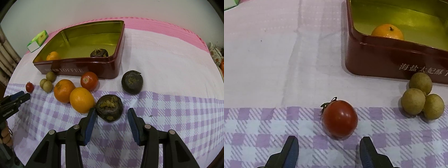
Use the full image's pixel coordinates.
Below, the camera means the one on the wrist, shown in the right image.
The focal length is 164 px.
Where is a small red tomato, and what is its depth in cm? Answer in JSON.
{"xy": [340, 119], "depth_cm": 12.2}
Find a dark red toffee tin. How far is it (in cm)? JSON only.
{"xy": [420, 68], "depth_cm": 15.1}
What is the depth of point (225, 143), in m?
0.13
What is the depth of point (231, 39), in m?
0.21
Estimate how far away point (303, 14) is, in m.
0.23
